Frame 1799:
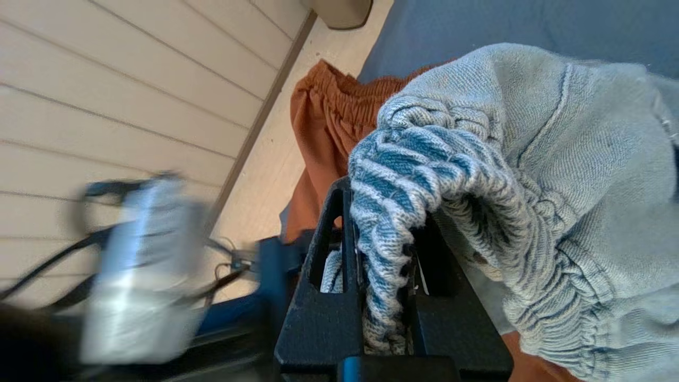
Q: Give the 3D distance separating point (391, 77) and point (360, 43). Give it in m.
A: 1.00 m
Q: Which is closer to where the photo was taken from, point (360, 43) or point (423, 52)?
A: point (423, 52)
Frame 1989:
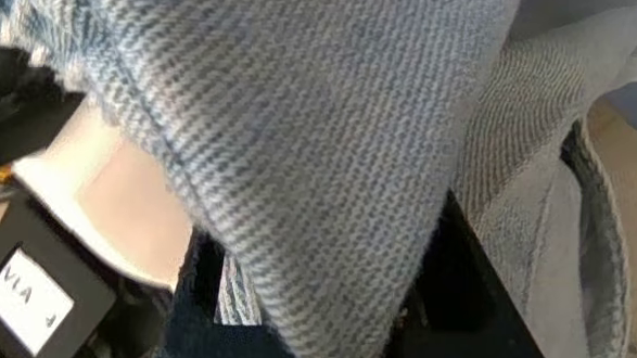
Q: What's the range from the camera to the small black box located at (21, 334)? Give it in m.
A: 0.54 m
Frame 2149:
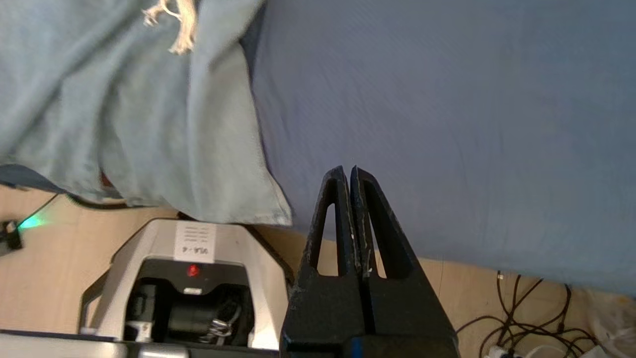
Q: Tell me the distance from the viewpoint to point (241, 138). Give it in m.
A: 0.44 m
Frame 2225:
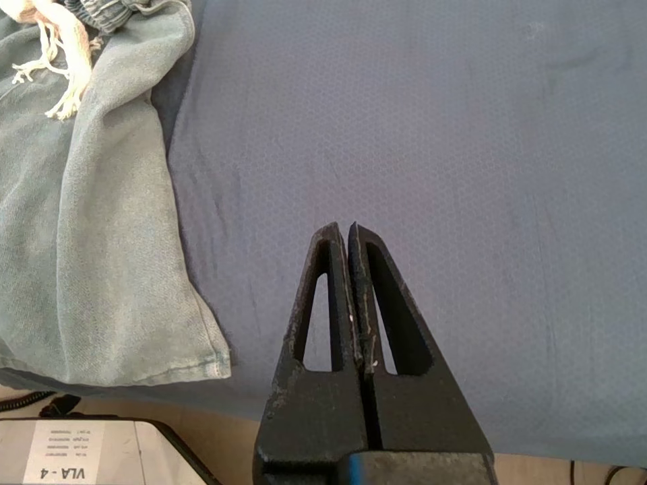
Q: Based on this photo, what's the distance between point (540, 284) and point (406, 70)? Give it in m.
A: 0.23 m
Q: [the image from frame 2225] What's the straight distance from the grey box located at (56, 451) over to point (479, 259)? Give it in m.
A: 0.74 m
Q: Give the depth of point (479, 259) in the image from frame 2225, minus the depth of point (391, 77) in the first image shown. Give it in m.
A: -0.13 m
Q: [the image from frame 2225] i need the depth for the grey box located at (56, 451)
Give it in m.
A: 0.69 m
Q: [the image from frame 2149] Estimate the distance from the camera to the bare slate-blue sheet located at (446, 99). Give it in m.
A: 0.42 m
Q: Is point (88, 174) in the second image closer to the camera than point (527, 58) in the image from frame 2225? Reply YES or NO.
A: YES
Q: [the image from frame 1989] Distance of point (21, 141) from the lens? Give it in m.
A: 0.31 m
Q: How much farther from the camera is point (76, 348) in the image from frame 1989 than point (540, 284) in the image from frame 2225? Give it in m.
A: 0.18 m
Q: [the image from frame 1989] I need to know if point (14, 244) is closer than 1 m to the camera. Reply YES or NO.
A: YES
